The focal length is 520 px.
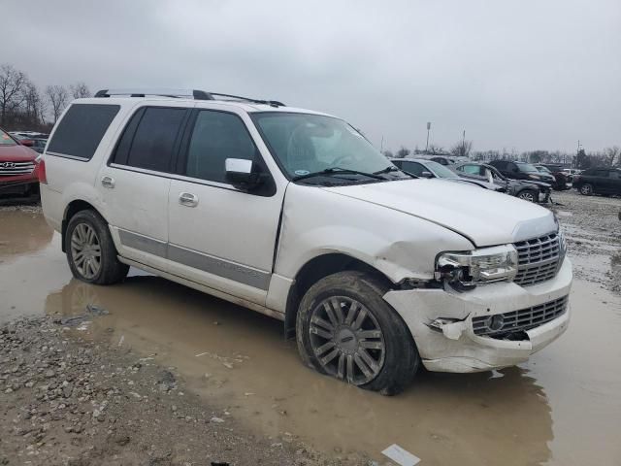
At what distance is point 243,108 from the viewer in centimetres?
424

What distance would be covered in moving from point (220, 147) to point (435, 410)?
2586 millimetres

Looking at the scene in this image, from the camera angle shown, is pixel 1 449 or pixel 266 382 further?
pixel 266 382

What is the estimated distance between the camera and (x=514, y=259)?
10.4 ft

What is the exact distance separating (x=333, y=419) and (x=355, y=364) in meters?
0.45

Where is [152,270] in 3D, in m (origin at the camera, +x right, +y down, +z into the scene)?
(-1.47, 0.35, 4.81)

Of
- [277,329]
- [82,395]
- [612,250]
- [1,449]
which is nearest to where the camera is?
[1,449]

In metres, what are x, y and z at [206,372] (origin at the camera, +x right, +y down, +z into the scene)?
(-0.74, 0.99, 3.69)

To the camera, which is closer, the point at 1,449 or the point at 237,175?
the point at 1,449

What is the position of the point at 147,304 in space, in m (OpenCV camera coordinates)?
(-1.59, 0.70, 5.05)

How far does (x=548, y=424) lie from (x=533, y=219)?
133 centimetres

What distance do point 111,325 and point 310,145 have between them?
2308 millimetres

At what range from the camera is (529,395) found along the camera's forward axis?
3689 mm

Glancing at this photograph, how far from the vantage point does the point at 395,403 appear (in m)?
3.37

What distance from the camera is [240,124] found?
4188mm

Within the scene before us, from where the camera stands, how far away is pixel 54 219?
566cm

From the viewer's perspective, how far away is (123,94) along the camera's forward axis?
546 cm

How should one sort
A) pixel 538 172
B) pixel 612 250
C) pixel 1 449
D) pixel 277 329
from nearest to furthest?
1. pixel 1 449
2. pixel 277 329
3. pixel 612 250
4. pixel 538 172

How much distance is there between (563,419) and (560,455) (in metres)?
0.47

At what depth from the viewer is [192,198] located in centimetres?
423

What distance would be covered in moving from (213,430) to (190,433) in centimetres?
13

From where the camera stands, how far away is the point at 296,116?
4551 millimetres
